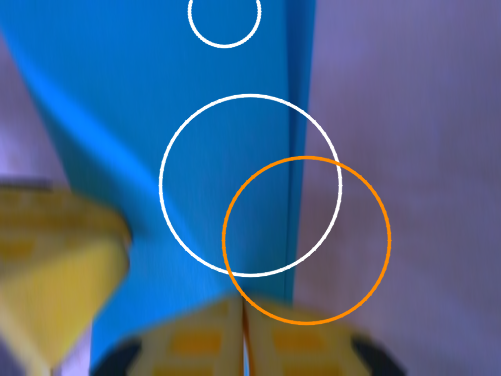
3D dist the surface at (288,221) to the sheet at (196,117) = 0.032 m
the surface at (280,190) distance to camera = 0.067 m
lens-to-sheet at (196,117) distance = 0.072 m
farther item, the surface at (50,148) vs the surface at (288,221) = the surface at (50,148)
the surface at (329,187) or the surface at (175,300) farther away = the surface at (175,300)
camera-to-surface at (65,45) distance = 0.091 m
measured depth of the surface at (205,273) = 0.095 m
